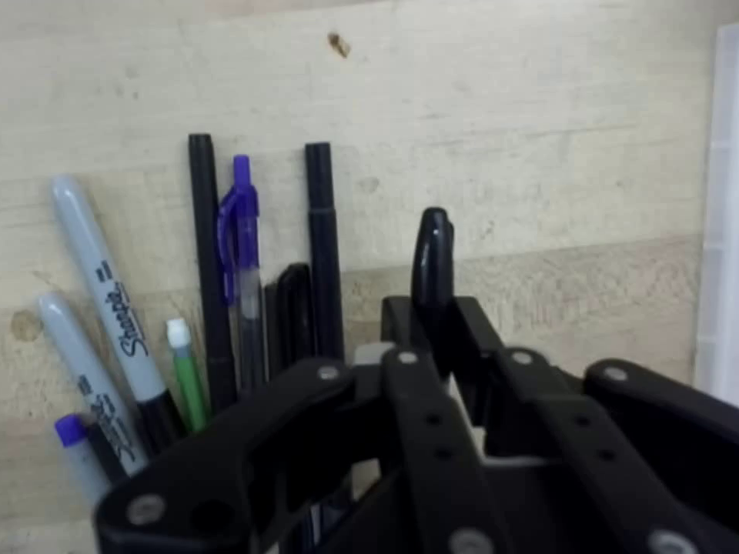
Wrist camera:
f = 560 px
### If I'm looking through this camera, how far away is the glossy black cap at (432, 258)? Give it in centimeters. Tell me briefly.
In camera coordinates, the glossy black cap at (432, 258) has a depth of 15.7 centimetres.

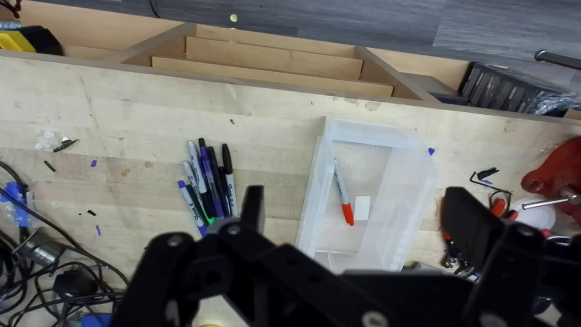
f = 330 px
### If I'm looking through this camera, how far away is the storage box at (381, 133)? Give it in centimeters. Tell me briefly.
In camera coordinates, the storage box at (381, 133) has a depth of 46.9 centimetres.

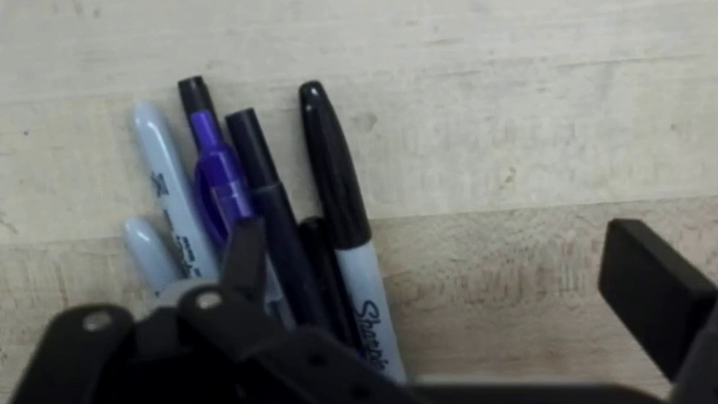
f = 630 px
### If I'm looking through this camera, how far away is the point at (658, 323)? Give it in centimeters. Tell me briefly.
In camera coordinates, the point at (658, 323) has a depth of 14.0 centimetres.

